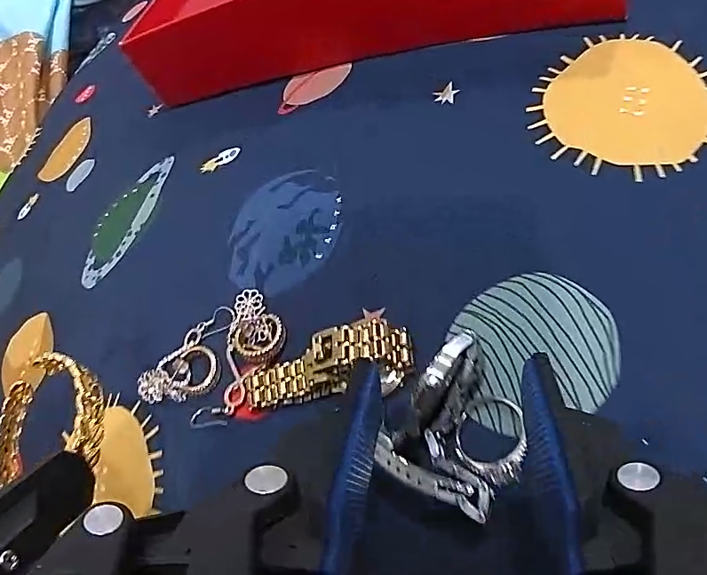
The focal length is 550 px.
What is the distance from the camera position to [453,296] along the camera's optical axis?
0.529ft

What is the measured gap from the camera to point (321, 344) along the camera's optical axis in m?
0.156

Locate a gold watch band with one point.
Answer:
(324, 363)

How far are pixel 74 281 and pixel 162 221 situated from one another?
6.1cm

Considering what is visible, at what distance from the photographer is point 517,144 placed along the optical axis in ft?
0.580

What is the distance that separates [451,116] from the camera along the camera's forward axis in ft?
0.642

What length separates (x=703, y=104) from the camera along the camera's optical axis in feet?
0.497

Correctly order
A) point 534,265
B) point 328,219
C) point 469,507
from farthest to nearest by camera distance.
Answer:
point 328,219
point 534,265
point 469,507

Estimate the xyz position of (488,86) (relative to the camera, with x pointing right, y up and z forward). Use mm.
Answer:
(50, 76, 195)

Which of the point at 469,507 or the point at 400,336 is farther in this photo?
the point at 400,336

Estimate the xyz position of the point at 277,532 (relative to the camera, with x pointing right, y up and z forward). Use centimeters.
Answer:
(-1.2, -3.7, 7.7)

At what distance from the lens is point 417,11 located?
204mm

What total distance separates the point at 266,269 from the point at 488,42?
12.9cm

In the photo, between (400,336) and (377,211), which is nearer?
(400,336)

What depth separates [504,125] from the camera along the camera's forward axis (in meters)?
0.183

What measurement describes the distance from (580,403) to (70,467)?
0.138 meters

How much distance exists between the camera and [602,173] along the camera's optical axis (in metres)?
0.157

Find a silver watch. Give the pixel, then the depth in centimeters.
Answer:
(449, 432), 13.8 centimeters

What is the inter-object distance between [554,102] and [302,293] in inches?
4.37
